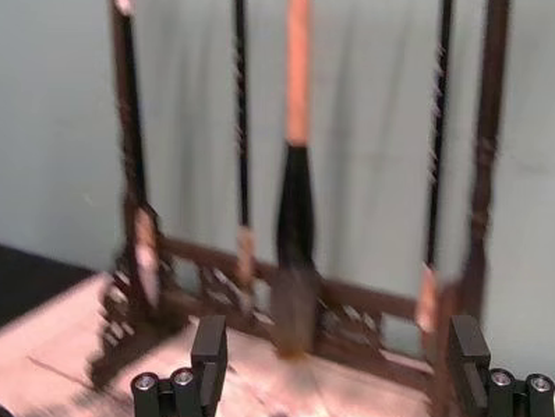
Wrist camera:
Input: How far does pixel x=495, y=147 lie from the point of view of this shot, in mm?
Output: 273
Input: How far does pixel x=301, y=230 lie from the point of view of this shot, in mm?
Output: 323
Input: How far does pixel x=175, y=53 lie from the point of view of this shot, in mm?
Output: 494
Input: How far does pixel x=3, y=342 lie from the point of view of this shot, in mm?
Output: 512
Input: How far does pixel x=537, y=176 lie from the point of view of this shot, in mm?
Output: 376
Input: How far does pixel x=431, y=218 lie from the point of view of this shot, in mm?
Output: 295
